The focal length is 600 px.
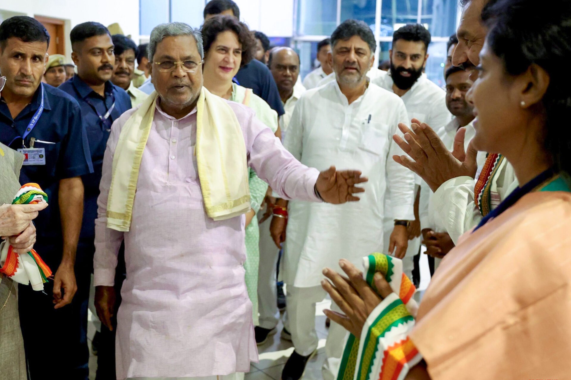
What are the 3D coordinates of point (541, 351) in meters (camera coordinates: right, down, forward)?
(0.40, 0.25, 0.95)

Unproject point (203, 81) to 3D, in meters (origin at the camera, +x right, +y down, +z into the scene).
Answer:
(-0.38, -0.50, 2.75)

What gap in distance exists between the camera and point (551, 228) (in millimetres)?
963

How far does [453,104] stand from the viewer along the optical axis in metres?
3.46

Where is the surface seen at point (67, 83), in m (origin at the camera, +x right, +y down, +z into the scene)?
(-1.14, -0.56, 3.10)

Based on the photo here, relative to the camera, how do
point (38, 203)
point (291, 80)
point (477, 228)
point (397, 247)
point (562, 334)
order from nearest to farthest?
1. point (562, 334)
2. point (477, 228)
3. point (38, 203)
4. point (397, 247)
5. point (291, 80)

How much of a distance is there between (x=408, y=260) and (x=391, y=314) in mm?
2761

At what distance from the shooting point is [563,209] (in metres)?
0.98

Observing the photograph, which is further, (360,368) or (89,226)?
(89,226)

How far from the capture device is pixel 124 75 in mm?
4191

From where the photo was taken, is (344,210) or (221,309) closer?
(221,309)

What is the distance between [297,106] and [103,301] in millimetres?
1629

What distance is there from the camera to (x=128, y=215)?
209 cm

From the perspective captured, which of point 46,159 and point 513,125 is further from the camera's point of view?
point 46,159

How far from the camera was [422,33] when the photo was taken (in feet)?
13.7

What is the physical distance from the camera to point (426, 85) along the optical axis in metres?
4.10

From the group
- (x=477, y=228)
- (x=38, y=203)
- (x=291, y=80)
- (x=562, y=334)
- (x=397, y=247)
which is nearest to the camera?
(x=562, y=334)

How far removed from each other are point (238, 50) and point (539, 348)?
2385mm

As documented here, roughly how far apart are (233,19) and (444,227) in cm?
176

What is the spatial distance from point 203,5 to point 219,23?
11.8m

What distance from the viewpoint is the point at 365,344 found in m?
1.13

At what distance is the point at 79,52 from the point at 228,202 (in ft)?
5.20

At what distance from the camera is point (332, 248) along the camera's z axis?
3212 millimetres
